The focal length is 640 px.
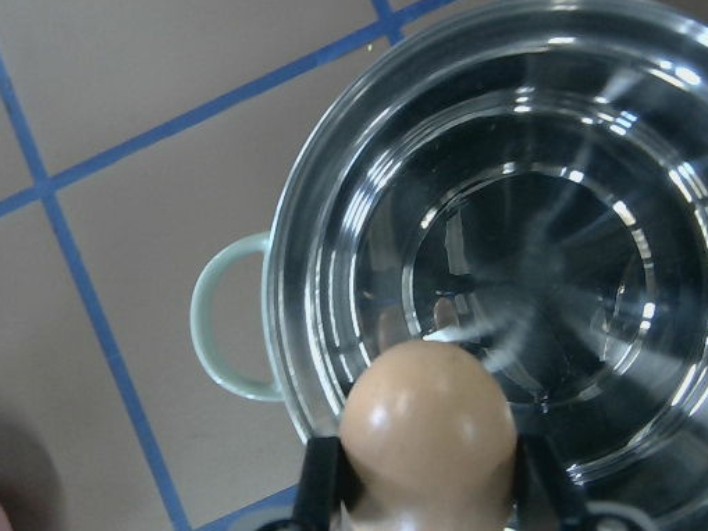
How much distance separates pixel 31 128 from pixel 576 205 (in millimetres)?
342

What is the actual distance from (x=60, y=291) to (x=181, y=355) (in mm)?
88

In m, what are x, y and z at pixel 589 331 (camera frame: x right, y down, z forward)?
(0.125, 0.035, 0.340)

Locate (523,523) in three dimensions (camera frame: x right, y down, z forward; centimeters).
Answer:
(3.2, 4.8, 12.1)

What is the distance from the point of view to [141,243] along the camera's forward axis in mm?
410

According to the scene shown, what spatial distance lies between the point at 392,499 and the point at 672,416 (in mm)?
223

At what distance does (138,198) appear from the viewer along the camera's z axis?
0.411m

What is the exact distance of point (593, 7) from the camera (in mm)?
260

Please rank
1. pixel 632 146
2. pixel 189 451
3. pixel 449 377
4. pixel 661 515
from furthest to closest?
pixel 189 451
pixel 632 146
pixel 661 515
pixel 449 377

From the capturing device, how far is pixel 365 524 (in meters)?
0.149

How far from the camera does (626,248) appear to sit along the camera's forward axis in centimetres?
33.4

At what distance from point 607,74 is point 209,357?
0.218 metres

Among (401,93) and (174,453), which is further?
(174,453)

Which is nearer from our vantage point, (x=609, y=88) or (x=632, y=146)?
(x=609, y=88)

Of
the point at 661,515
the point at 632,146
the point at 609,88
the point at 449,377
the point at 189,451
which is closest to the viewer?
the point at 449,377

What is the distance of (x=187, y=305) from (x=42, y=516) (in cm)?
15.8

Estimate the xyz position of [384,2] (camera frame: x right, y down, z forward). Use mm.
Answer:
(19, -165, 396)

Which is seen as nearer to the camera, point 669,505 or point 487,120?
point 669,505

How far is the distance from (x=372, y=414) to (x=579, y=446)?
221mm

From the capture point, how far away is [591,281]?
1.115ft

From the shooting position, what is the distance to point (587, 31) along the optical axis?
0.877 feet

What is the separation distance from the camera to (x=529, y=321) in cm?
34.6

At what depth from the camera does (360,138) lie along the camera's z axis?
0.918 feet
